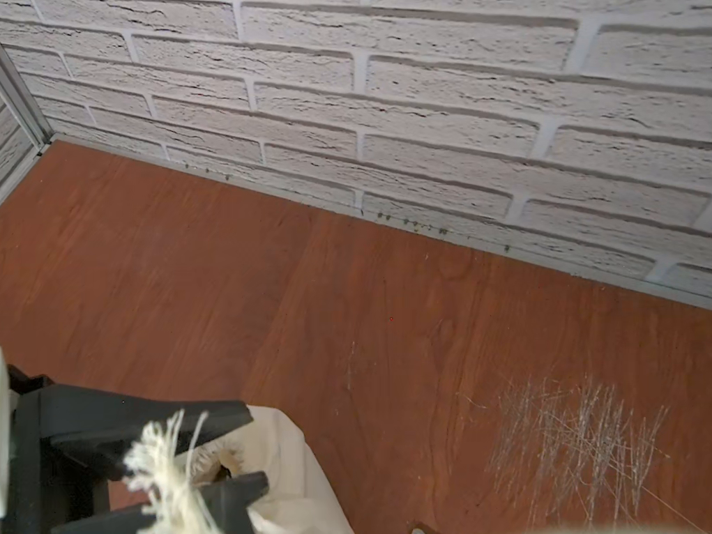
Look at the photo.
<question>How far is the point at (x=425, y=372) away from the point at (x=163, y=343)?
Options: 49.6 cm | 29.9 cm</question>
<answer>29.9 cm</answer>
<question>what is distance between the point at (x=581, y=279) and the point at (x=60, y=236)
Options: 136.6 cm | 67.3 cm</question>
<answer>67.3 cm</answer>
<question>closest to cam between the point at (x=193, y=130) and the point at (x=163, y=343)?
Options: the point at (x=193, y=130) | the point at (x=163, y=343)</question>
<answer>the point at (x=163, y=343)</answer>
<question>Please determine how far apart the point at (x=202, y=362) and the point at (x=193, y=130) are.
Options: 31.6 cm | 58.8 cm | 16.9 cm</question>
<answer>31.6 cm</answer>
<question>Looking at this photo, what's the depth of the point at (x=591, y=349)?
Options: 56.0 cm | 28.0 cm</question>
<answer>56.0 cm</answer>
